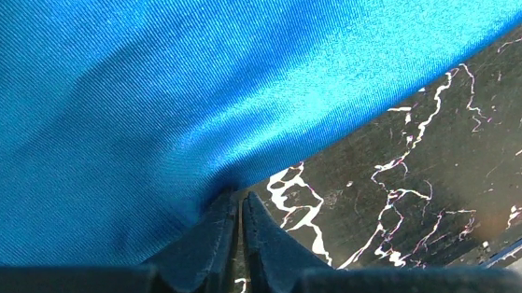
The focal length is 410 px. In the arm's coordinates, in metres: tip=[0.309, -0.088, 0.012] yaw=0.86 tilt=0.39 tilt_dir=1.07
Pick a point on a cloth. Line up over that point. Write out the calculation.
Cloth: pixel (109, 63)
Going straight down, the gripper lands at: (236, 192)
Error right in the image ~ -0.031 m
Error up in the image ~ 0.065 m
Image right, in the arm's axes = (cos(yaw), sin(yaw)) = (cos(0.86), sin(0.86)) = (0.652, 0.758)
Image up, in the arm's axes = (-sin(yaw), cos(yaw)) = (-0.758, 0.652)
Move = error right * image right + error up * image up = -0.031 * (0.652, 0.758) + 0.065 * (-0.758, 0.652) = (-0.069, 0.019) m
New position = tip + move = (0.309, -0.088) + (-0.069, 0.019) = (0.240, -0.069) m
Distance to move = sqrt((-0.069)**2 + 0.019**2) = 0.072 m
Already lined up (within 0.02 m)? 0.072 >= 0.02, so no
